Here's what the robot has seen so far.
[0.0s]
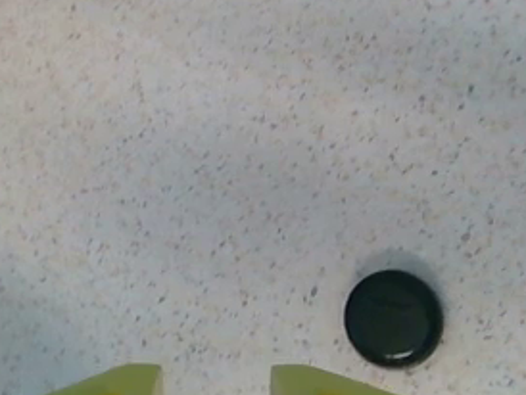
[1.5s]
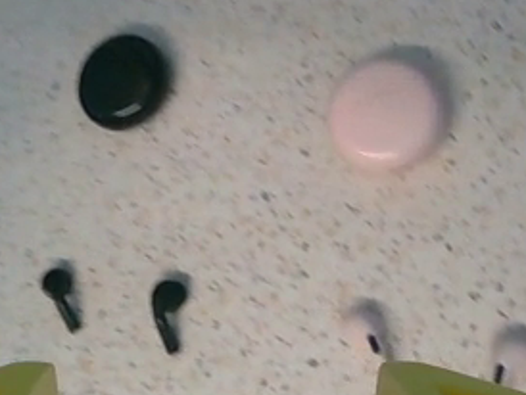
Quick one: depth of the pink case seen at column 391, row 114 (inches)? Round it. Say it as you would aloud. Twelve inches.
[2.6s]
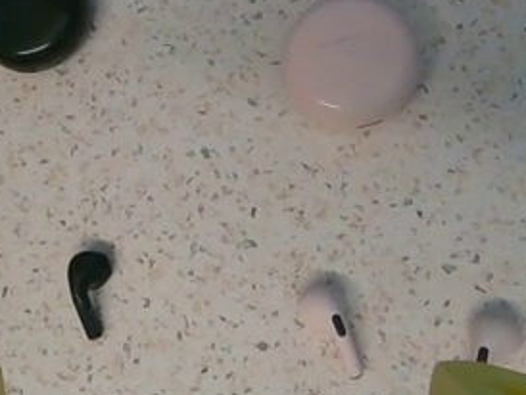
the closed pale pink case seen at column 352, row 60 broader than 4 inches No.
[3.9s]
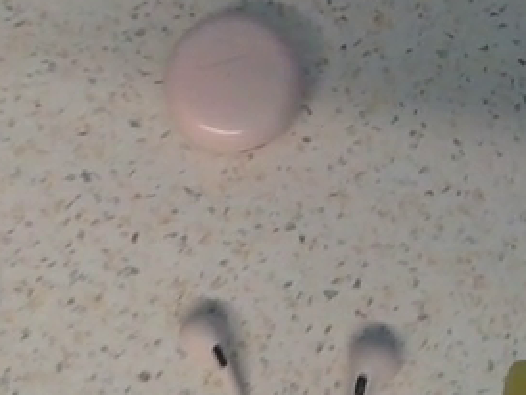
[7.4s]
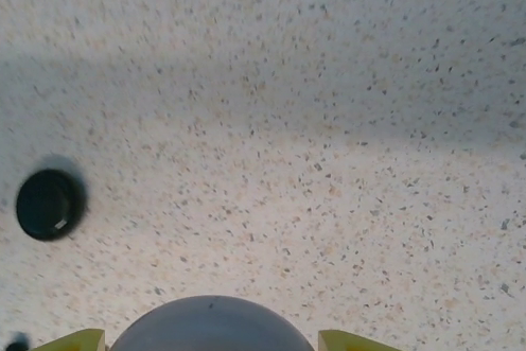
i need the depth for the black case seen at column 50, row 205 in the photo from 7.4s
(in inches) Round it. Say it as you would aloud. Eleven inches.
